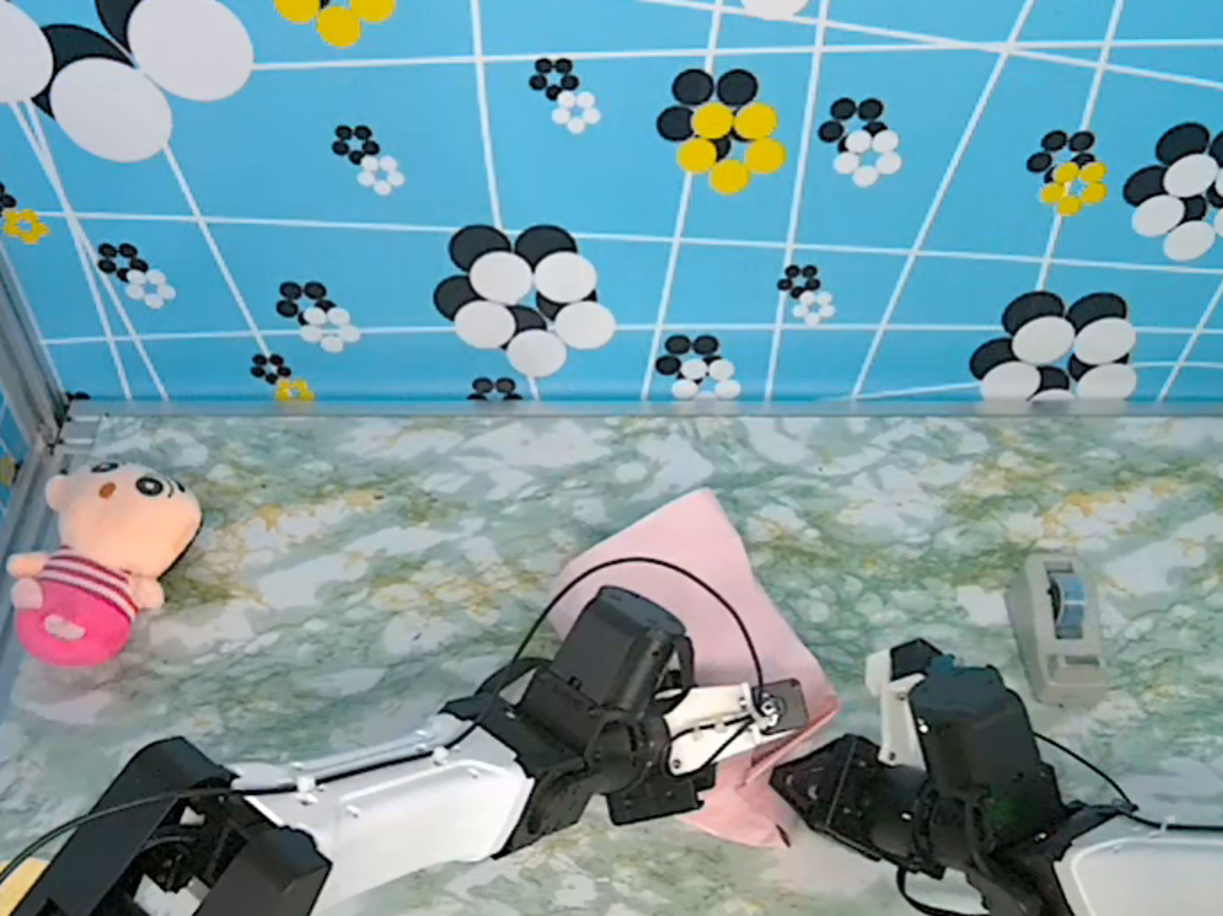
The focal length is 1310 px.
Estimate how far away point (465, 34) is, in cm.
99.4
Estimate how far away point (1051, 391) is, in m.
1.263
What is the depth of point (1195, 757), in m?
0.997
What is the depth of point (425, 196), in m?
1.100
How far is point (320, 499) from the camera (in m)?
1.164
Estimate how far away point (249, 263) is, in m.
1.153
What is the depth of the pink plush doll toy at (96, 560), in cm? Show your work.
Actual size ≈ 17.6 cm
Edges: (42, 658), (150, 463)
Size in pixels = sqrt((150 - 42)^2 + (658 - 463)^2) = 223 px
Distance from the camera = focal length * actual size / size in pixels = 1310 * 17.6 / 223 = 103.4 cm
